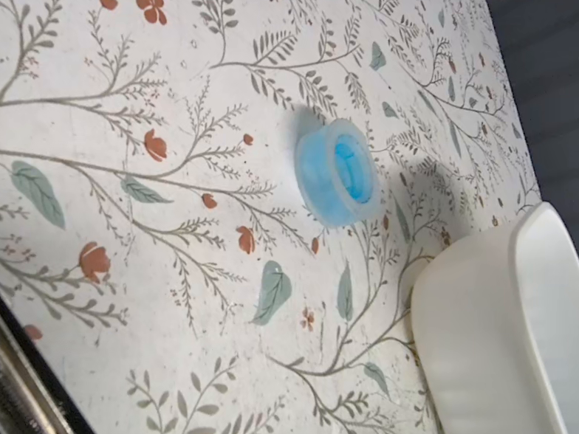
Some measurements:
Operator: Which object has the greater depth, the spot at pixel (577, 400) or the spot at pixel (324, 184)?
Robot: The spot at pixel (577, 400).
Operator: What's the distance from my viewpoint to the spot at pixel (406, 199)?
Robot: About 36.3 cm.
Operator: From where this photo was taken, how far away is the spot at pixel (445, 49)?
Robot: About 53.0 cm.
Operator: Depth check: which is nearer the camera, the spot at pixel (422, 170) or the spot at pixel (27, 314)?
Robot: The spot at pixel (27, 314).
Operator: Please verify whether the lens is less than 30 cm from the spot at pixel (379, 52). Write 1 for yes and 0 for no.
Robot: 0
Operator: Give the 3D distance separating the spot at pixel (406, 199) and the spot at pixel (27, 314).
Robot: About 28.0 cm.
